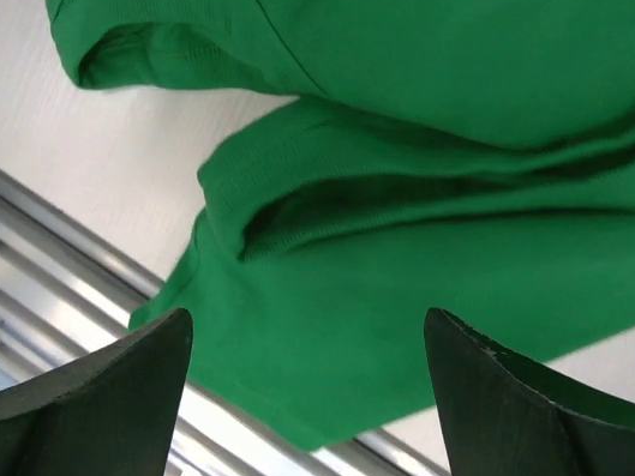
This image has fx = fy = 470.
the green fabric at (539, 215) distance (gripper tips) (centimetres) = 10.8
